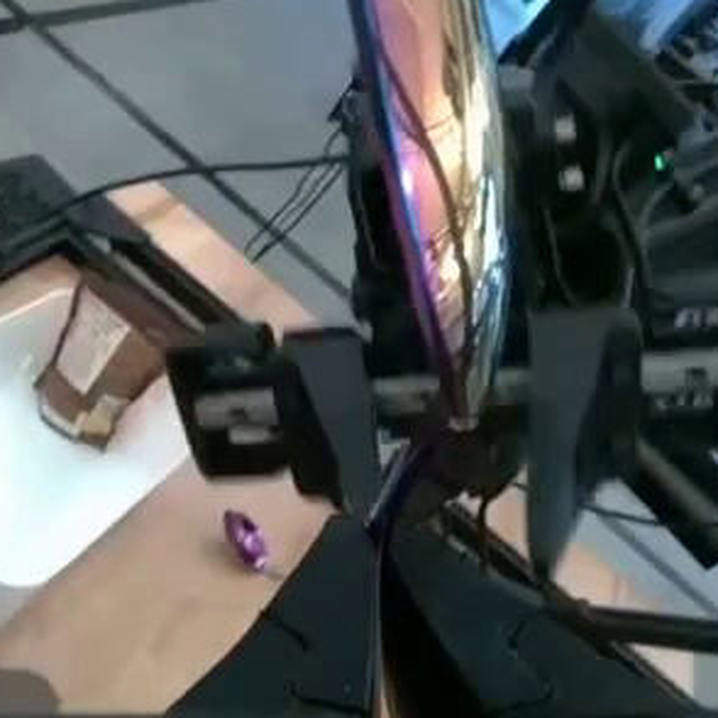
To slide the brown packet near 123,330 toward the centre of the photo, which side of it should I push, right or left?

left

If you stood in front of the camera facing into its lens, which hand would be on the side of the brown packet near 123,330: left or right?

right

